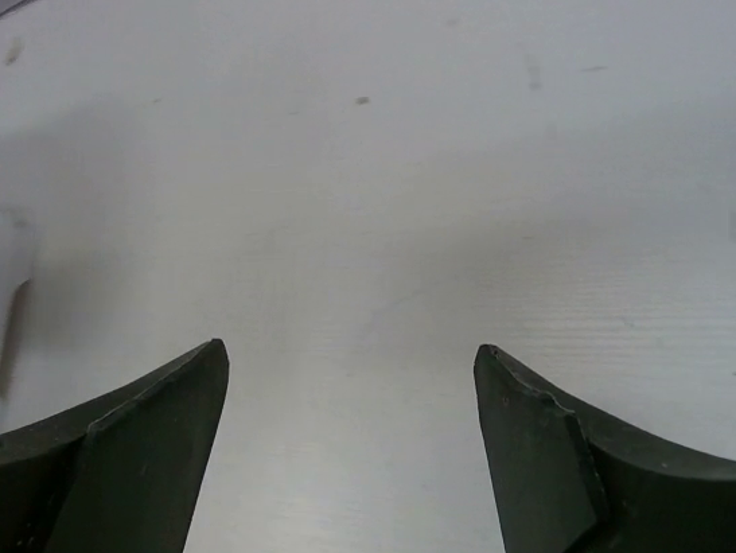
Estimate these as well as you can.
When the spot at pixel column 688, row 249 and the spot at pixel column 11, row 481 are compared by distance to the camera, the closer is the spot at pixel column 11, row 481.
From the camera's viewpoint, the farther of the spot at pixel column 96, row 55 and the spot at pixel column 101, row 413 is the spot at pixel column 96, row 55.
The spot at pixel column 35, row 35 lies at roughly 596 mm from the camera.
The actual distance between the spot at pixel column 35, row 35 and the spot at pixel column 487, row 530 is close to 676 mm.
A straight line from the spot at pixel column 96, row 55 to the spot at pixel column 11, row 481 would be 575 mm long.
